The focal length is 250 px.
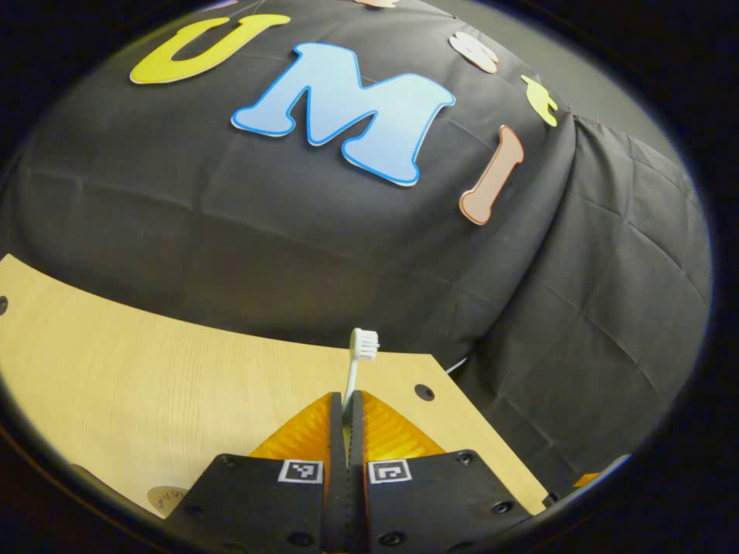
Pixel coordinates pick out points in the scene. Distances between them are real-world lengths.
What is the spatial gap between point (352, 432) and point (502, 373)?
31.10 inches

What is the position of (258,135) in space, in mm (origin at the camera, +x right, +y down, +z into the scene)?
(-202, -309, 361)

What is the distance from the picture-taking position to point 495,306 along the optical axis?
752 millimetres

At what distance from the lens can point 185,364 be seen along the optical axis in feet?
0.858

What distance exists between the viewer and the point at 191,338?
1.028ft

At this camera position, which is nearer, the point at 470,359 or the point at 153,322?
the point at 153,322

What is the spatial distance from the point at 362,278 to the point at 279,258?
0.186 meters

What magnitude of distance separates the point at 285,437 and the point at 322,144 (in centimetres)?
50.3

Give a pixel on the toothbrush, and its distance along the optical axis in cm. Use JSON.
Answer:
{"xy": [358, 352], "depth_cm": 15.1}

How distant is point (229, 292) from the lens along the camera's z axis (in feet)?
1.492

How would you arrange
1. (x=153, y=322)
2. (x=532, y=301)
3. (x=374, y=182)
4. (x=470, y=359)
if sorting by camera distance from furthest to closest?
(x=470, y=359)
(x=532, y=301)
(x=374, y=182)
(x=153, y=322)

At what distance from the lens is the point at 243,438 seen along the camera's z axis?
0.208m

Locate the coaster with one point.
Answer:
(166, 498)

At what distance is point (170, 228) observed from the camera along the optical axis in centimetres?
34.9

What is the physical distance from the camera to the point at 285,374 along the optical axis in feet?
1.185

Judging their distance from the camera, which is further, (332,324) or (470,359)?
(470,359)

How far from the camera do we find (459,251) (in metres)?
0.607

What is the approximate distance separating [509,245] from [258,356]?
72.9 centimetres

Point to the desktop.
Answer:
(147, 385)

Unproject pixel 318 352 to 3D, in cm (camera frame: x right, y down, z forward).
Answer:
(-10.0, 17.2, 46.1)
